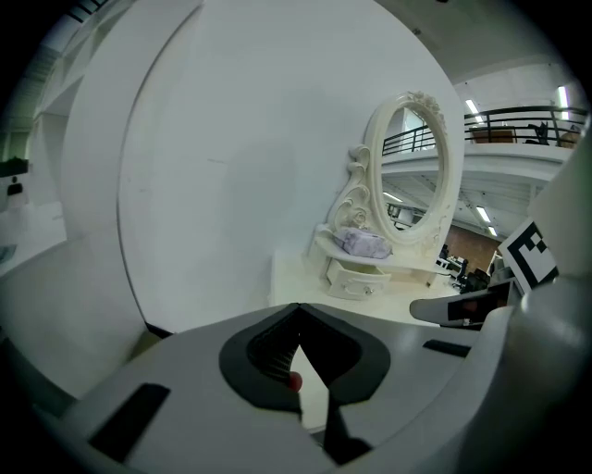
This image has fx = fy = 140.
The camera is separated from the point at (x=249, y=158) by 38 centimeters.
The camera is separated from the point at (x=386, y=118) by 34 centimeters.
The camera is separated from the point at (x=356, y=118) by 38 centimeters.
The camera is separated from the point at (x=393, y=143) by 362 centimeters.
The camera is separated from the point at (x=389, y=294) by 37 centimeters.
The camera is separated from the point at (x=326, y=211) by 47 centimeters.
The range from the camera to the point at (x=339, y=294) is 31 centimeters.
